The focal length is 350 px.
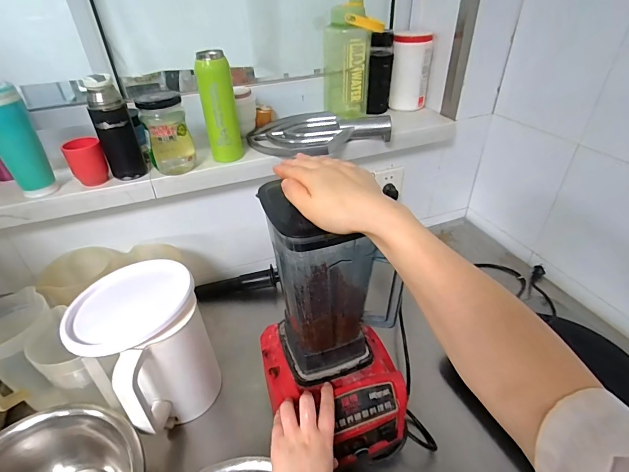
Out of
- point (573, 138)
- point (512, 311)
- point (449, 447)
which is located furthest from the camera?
point (573, 138)

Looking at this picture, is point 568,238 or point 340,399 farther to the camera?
point 568,238

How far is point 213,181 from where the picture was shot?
774mm

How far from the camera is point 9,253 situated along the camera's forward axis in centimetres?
75.5

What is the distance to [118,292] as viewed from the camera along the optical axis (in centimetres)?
60.4

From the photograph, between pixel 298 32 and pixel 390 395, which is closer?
pixel 390 395

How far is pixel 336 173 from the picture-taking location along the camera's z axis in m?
0.368

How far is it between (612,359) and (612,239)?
0.255 m

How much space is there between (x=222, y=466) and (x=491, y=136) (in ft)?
3.404

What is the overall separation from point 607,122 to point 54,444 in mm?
1169

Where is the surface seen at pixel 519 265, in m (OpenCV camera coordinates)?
(0.548, 0.080, 0.976)

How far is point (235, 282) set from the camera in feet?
3.050

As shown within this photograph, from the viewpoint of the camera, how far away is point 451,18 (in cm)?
85.9

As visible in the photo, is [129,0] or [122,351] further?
[129,0]

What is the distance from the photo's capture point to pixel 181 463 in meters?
0.650

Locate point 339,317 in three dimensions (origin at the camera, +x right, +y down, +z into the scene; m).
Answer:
(0.034, 0.111, 0.485)

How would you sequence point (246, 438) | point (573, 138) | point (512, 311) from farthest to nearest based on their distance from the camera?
1. point (573, 138)
2. point (246, 438)
3. point (512, 311)

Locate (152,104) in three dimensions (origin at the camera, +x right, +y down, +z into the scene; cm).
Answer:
(-30.5, -24.6, 64.8)

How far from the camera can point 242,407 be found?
2.556 feet

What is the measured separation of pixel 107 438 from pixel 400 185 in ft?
2.840

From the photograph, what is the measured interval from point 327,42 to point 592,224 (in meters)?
0.741

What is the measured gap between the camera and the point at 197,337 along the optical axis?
1.999ft

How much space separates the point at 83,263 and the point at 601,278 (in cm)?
116.6
